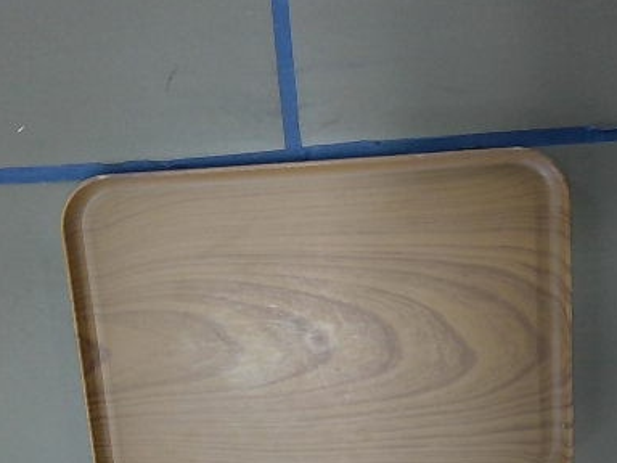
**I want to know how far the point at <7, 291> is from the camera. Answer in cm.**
roughly 48.7cm

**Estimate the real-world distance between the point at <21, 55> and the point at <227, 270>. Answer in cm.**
roughly 17.8cm

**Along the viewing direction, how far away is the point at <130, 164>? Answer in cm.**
roughly 46.7cm

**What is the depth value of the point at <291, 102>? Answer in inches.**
roughly 17.8in

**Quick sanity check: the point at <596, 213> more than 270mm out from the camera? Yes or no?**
yes

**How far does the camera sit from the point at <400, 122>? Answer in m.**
roughly 0.446m

